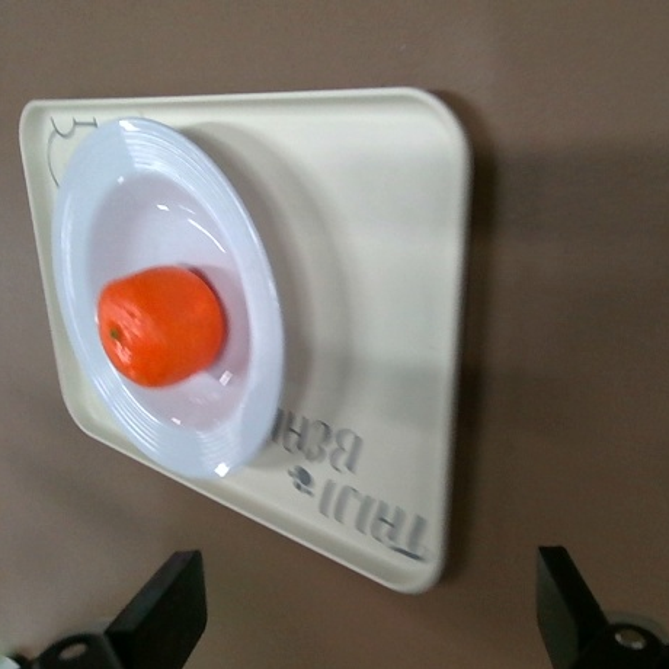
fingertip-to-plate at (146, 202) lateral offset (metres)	left by 0.149
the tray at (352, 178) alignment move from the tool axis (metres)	left by 0.016, up by 0.132
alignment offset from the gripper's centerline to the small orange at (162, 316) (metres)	left by 0.126, up by 0.061
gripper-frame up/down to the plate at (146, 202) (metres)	up by 0.129
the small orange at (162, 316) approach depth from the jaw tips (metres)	0.161
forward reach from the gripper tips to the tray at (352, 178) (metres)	0.136
